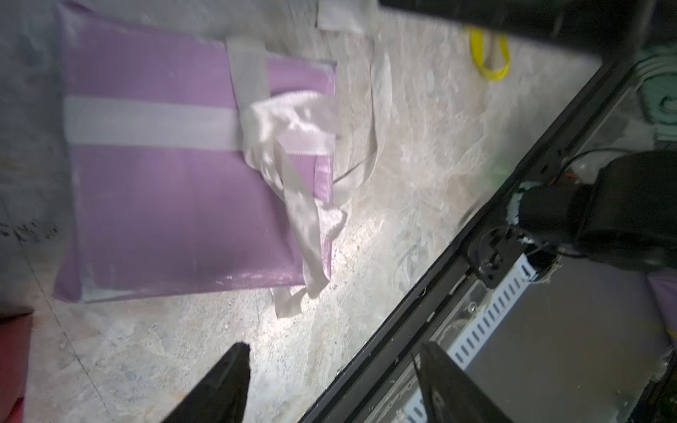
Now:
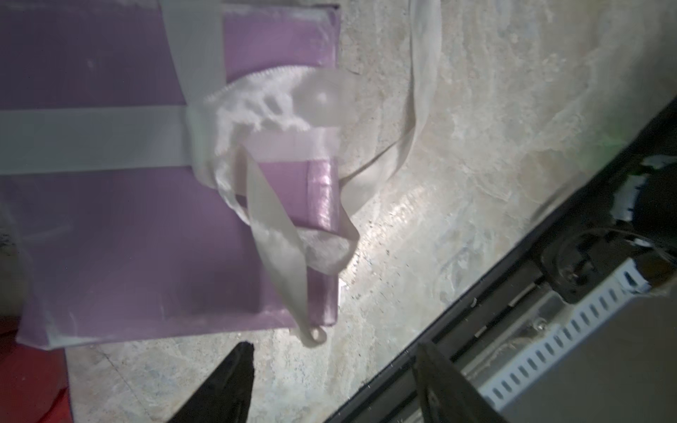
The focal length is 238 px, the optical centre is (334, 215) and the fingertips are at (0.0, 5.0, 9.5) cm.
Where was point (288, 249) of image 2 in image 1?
[307, 211]
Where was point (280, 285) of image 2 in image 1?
[302, 240]
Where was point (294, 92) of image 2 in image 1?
[312, 108]
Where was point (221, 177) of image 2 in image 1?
[267, 155]
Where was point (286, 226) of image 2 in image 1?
[306, 194]
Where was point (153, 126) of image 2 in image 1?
[212, 121]
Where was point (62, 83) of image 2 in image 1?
[147, 84]
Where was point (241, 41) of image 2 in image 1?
[277, 75]
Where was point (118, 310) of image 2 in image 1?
[153, 265]
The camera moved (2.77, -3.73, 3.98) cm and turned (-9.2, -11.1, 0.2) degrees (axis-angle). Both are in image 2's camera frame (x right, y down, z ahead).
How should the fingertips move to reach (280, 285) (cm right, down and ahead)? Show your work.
In image 1: (302, 240)
Lens distortion: small
Without the rotation = (302, 240) rotated by (9.2, 11.1, -0.2) degrees = (348, 202)
Disparity in y = 202 - 285 = -83 px
Pixels from centre = 202 - 215 = -13 px
Depth = (focal length * move down - pixels from centre * move ahead) / disparity = (238 * (-3.73) - (-13) * 3.98) / (-83) = (-887.74 - (-51.74)) / (-83) = -836 / (-83) = 10.1 cm
Right of the camera: about -2.3 cm
Down from the camera: about 2.8 cm
Offset = (right, down, depth) - fingertips = (-2.3, 2.8, 10.1) - (0.0, 5.0, 9.5) = (-2.3, -2.2, 0.6) cm
Between the fingers? no
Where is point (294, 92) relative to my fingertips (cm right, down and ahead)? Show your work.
In image 1: (312, 108)
Lens distortion: small
Without the rotation = (312, 108) rotated by (9.2, 11.1, -0.2) degrees = (358, 58)
Disparity in x = 358 - 294 = 64 px
Pixels from centre = 358 - 334 = 24 px
Depth = (focal length * move right - pixels from centre * move ahead) / disparity = (238 * 2.77 - 24 * 3.98) / 64 = (659.26 - 95.52) / 64 = 563.74 / 64 = 8.8 cm
Right of the camera: about -1.5 cm
Down from the camera: about -4.3 cm
Offset = (right, down, depth) - fingertips = (-1.5, -4.3, 8.8) - (0.0, 5.0, 9.5) = (-1.5, -9.3, -0.7) cm
Between the fingers? no
